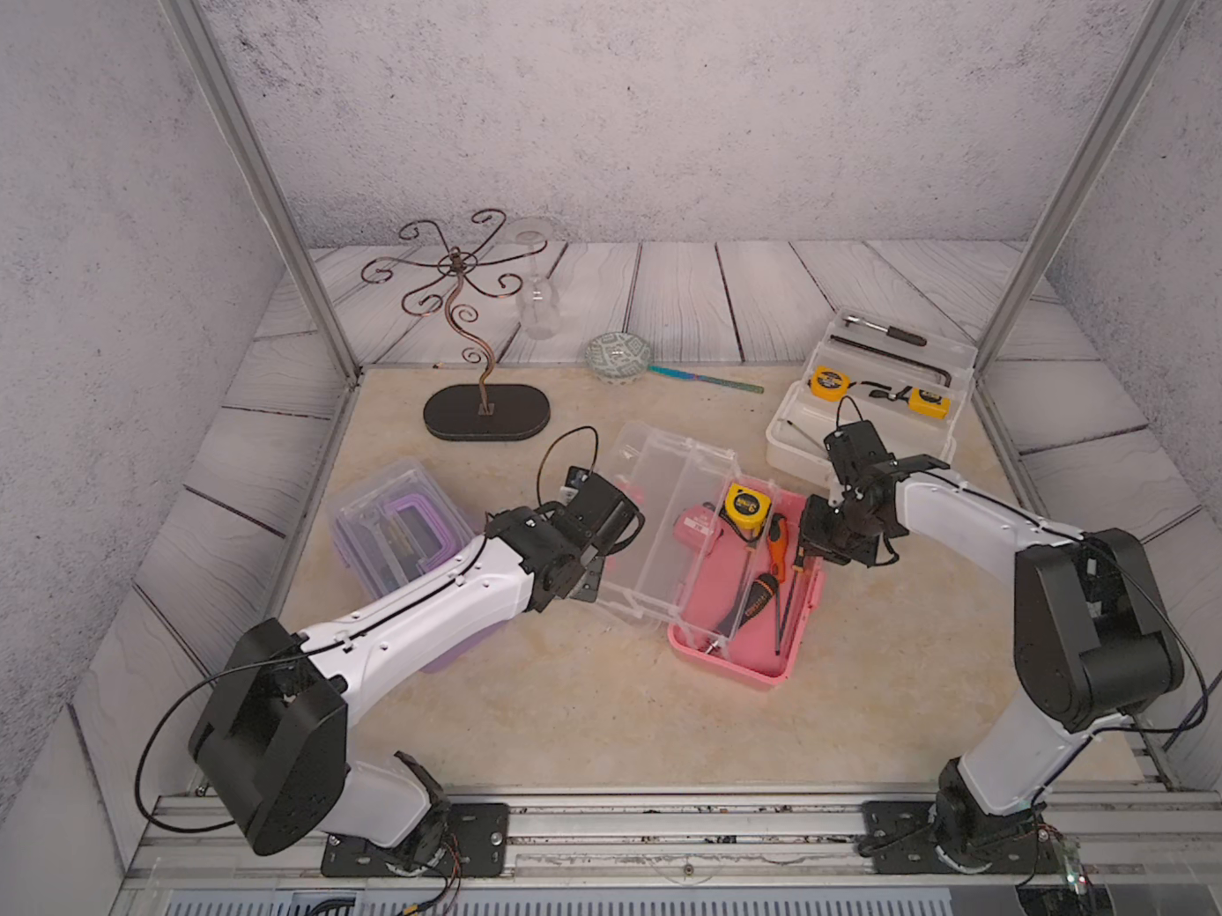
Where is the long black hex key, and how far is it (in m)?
(947, 375), 1.062 m
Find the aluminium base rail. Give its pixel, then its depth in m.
(1181, 851), 0.734 m
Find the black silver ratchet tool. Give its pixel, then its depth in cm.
(848, 319), 113.8 cm
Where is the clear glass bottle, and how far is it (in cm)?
(539, 306), 107.0 cm
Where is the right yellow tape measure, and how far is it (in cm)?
(940, 409), 103.9 cm
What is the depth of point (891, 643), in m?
0.897
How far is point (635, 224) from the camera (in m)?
1.060
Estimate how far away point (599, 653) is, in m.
0.891
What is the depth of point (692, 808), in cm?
77.8
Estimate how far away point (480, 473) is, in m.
1.080
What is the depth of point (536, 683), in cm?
86.6
